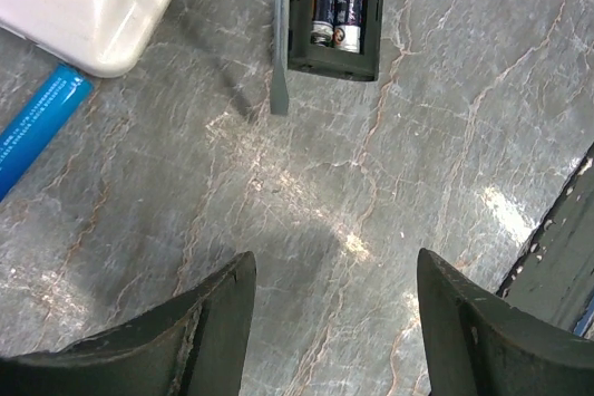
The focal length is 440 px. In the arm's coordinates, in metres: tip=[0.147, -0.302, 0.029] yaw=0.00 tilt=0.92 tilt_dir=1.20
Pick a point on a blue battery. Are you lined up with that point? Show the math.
Blue battery: pixel (60, 95)
Where the gripper would land if it went straight down: (309, 256)
Gap right in the picture ≈ -0.080 m
Gap up in the picture ≈ 0.052 m
Picture right, in the arm's axes = (cos(yaw), sin(yaw)) = (cos(0.00), sin(0.00)) = (1.000, 0.000)
Picture up, in the arm's axes = (-sin(yaw), cos(yaw)) = (0.000, 1.000)
Move = gap right × picture right + gap up × picture up = -0.080 × (1.000, 0.000) + 0.052 × (0.000, 1.000) = (-0.080, 0.052) m
New position = tip + move = (0.147, -0.302) + (-0.080, 0.052) = (0.067, -0.250) m
Length of the move = √((-0.080)² + 0.052²) = 0.095 m
Lined up (within 0.02 m)? 0.095 ≥ 0.02, so no
